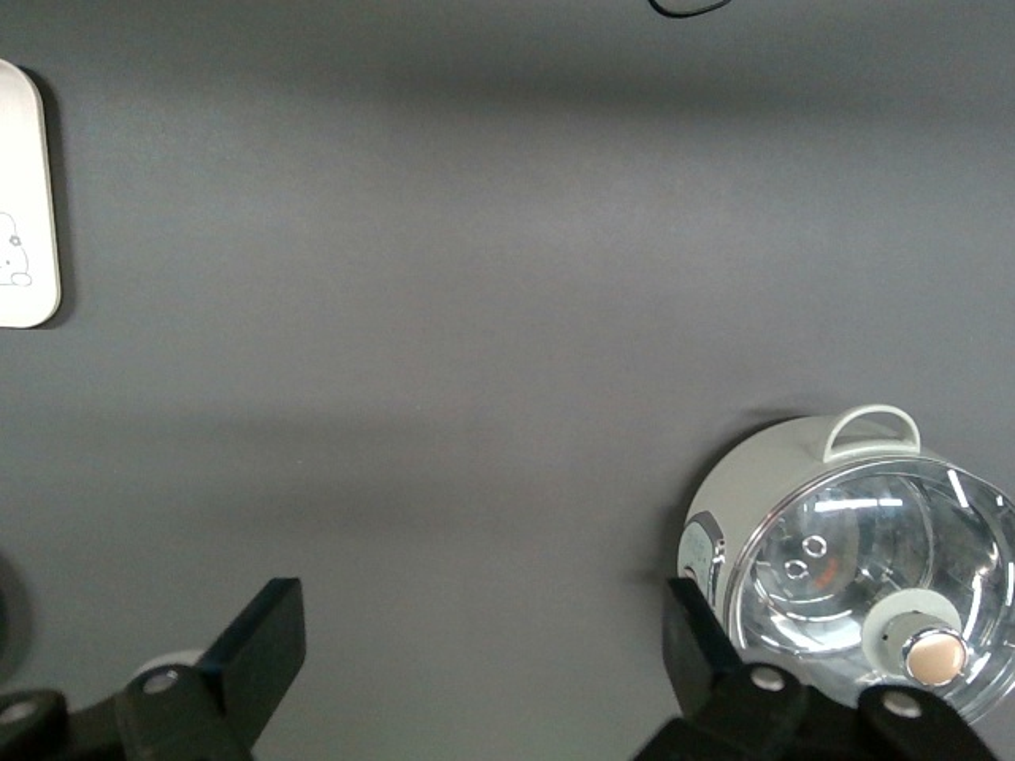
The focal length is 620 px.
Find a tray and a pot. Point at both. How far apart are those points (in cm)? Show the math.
Tray: at (24, 200), depth ≈ 52.0 cm
Pot: at (857, 563), depth ≈ 47.4 cm
Offset across the image ≈ 74.7 cm
Depth offset = 52.0 − 47.4 = 4.6 cm
Distance = √(offset across the image² + depth offset²) = √(74.7² + 4.6²) = 74.8 cm
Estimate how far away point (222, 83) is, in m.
0.502
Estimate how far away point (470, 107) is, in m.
0.503
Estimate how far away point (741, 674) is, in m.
0.106
